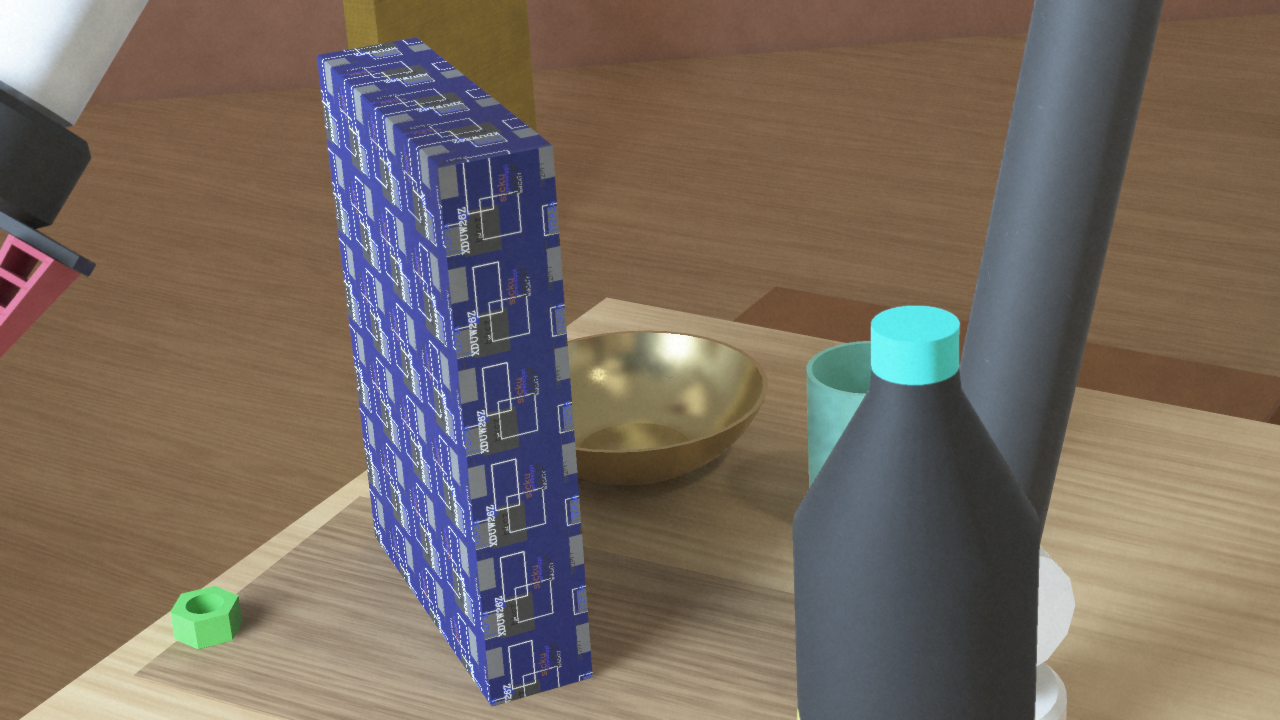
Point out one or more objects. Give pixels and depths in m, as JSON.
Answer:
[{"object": "nut", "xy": [206, 617], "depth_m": 1.173}, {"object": "bowl", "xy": [658, 403], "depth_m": 1.392}]

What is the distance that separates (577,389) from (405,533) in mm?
223

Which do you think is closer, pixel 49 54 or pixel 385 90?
pixel 49 54

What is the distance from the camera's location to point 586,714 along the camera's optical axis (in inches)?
43.40

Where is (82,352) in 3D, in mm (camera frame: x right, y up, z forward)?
(-872, 12, 3477)

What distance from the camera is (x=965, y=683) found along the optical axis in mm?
774

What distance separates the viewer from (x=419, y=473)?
1.144 meters

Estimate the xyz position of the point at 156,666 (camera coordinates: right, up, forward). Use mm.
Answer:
(-253, -161, 1164)

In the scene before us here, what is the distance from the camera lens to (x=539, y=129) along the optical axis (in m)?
4.308

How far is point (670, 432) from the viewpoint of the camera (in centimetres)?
136.8

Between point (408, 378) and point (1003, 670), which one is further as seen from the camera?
point (408, 378)

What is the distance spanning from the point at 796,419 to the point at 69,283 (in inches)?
24.39

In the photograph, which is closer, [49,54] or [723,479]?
[49,54]

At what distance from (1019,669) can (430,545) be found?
0.441m

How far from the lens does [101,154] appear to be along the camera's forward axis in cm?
431.5

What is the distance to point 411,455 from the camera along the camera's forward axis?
1.151m

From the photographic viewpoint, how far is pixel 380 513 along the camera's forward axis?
4.093 ft

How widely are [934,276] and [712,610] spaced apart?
2.434 meters
